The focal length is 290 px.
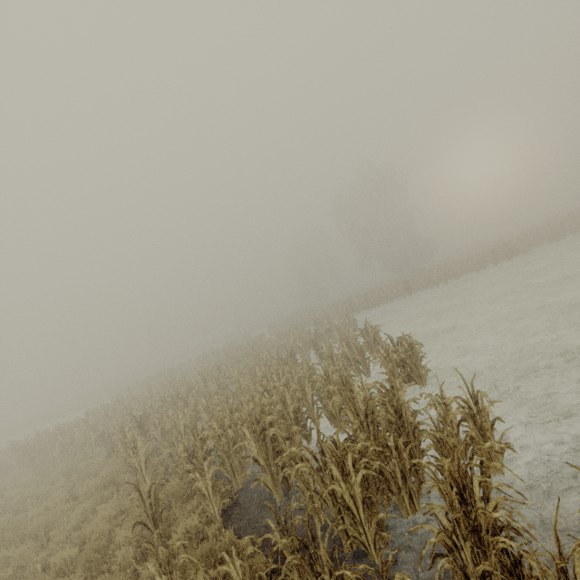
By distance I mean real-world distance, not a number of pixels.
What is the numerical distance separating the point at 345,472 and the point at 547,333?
9.89 metres

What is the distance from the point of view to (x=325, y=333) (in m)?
20.5

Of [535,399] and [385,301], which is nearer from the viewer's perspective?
[535,399]

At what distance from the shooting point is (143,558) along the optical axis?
5.99 meters

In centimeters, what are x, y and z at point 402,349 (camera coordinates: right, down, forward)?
(352, 185, 905)

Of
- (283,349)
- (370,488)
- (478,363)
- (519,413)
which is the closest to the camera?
(370,488)

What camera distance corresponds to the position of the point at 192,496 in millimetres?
7777

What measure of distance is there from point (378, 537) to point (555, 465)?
3.29m

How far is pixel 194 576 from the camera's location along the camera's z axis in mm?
4285

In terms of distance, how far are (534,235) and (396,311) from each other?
59.7ft

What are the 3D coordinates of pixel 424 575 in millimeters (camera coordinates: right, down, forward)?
(1778, 3766, 3832)

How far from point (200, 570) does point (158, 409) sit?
1263cm

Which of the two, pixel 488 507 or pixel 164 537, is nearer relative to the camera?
pixel 488 507

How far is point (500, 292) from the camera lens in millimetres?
17688

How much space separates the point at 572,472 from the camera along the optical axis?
4.57 meters

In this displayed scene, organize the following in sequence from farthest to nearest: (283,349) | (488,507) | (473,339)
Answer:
(283,349) > (473,339) > (488,507)

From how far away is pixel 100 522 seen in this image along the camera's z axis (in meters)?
6.75

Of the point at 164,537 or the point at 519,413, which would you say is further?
the point at 519,413

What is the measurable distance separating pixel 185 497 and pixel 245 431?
3177 mm

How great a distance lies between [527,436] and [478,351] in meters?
5.45

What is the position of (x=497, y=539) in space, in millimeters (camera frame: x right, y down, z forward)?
(1850, 2221, 2580)
